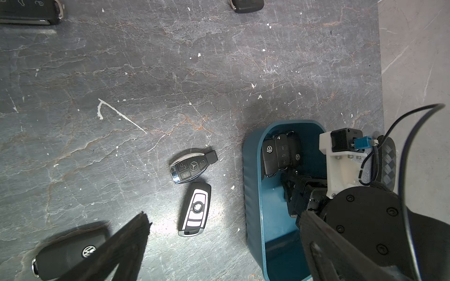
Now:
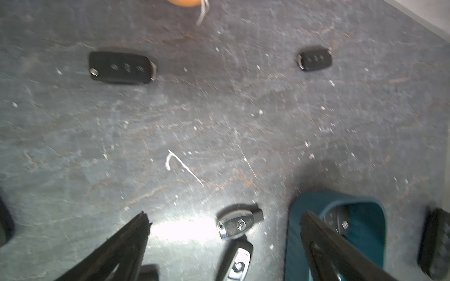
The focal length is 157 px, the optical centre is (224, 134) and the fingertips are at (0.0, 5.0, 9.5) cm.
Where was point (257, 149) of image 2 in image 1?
[202, 92]
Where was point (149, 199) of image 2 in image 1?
[83, 153]
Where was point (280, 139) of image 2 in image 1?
[224, 81]
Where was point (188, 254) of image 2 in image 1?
[141, 206]
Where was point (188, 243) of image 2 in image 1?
[139, 194]
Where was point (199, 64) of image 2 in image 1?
[118, 5]
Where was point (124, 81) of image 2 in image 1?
[23, 22]
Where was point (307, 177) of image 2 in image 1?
[258, 117]
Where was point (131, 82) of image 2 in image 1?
[34, 23]
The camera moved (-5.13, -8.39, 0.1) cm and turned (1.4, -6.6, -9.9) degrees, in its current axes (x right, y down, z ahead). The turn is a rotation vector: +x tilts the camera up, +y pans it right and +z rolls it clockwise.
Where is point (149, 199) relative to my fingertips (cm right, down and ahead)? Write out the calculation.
In image 1: (83, 153)
Lens distortion: small
Without the rotation = (83, 153) rotated by (-1.4, 6.6, 9.9) degrees = (111, 134)
Disparity in y = 134 − 199 = -65 px
Pixels from centre = 134 − 134 = 0 px
Depth = (focal length × move down − pixels from centre × move ahead) ÷ disparity = (157 × (-8.39) − 0 × 0.1) ÷ (-65) = (-1317.23 − 0) ÷ (-65) = -1317.23 ÷ (-65) = 20.3 cm
Right of the camera ≈ -9.7 cm
Down from the camera ≈ 7.8 cm
From the fingertips = (right, down, depth) − fingertips = (-9.7, 7.8, 20.3) − (0.0, 5.0, 9.5) = (-9.7, 2.8, 10.8) cm
Is that point where the fingertips would close? no
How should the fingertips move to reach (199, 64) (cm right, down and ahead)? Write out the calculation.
In image 1: (118, 5)
Lens distortion: small
Without the rotation = (118, 5) rotated by (-1.4, 6.6, 9.9) degrees = (165, 5)
Disparity in y = 5 − 64 = -59 px
Pixels from centre = 5 − 134 = -129 px
Depth = (focal length × move down − pixels from centre × move ahead) ÷ disparity = (157 × (-8.39) − (-129) × 0.1) ÷ (-59) = (-1317.23 − (-12.9)) ÷ (-59) = -1304.33 ÷ (-59) = 22.1 cm
Right of the camera ≈ -3.6 cm
Down from the camera ≈ -9.3 cm
From the fingertips = (right, down, depth) − fingertips = (-3.6, -9.3, 22.1) − (0.0, 5.0, 9.5) = (-3.6, -14.3, 12.6) cm
Is that point where the fingertips would close? no
